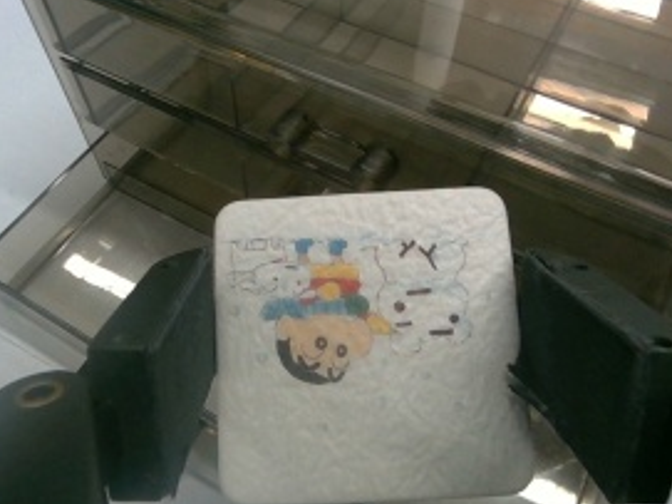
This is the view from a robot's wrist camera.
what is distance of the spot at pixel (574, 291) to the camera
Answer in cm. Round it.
The spot at pixel (574, 291) sits about 8cm away.
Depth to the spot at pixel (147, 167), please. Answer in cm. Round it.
I'd estimate 23cm.
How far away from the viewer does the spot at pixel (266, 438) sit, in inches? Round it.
The spot at pixel (266, 438) sits about 3in away.
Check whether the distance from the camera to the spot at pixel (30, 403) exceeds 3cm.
yes
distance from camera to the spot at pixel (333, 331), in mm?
85mm.
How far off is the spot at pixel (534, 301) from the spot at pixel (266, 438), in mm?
That's roughly 47mm.
